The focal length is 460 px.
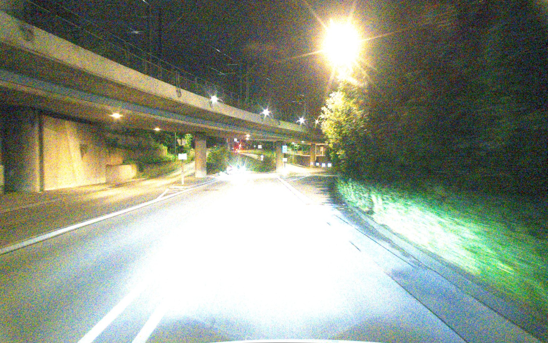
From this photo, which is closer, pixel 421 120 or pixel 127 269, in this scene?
pixel 127 269

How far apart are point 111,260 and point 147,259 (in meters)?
0.58

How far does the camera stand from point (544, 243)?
5.73m

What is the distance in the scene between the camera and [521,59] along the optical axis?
5654 mm

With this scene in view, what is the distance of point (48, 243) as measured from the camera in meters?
9.29

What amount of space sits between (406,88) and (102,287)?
975 cm

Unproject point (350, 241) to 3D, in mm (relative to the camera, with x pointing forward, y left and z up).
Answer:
(9938, -1541, -1484)

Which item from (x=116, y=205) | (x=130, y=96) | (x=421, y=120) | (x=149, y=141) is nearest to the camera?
(x=421, y=120)

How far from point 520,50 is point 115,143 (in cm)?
4902

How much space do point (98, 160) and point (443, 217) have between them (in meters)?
36.1

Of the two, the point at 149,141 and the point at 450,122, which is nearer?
the point at 450,122

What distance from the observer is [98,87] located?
81.8 ft

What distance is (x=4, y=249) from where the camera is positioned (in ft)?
28.8

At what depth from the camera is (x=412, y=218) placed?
31.6 feet

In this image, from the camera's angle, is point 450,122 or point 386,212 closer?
point 450,122

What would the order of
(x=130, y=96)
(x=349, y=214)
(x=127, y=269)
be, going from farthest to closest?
(x=130, y=96) → (x=349, y=214) → (x=127, y=269)

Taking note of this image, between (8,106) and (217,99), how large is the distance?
19381 mm

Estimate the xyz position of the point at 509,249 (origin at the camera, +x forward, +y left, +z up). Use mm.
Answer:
(5882, -2954, -981)

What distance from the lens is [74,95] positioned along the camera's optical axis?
24102 millimetres

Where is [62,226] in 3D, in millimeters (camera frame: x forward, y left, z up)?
(12035, 5643, -1433)

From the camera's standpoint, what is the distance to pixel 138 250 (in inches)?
340

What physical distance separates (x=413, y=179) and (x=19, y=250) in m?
9.16

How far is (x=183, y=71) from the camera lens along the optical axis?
35050 mm
